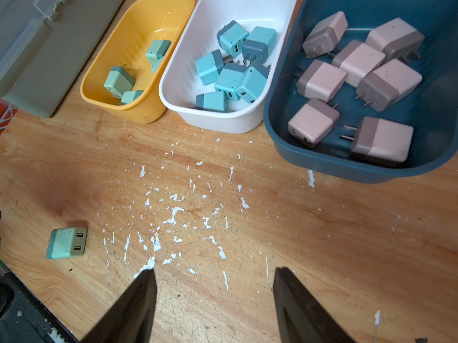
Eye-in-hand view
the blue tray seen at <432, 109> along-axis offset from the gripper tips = 0.133 m
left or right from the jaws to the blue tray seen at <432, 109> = right
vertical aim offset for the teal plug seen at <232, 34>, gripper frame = up by 0.132 m
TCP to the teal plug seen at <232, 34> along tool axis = 0.329 m
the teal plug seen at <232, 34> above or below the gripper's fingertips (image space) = above
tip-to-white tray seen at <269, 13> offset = right by 0.090 m, up by 0.161 m, forward by 0.343 m
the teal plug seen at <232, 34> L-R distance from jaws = right by 0.028 m
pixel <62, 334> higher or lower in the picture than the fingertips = lower
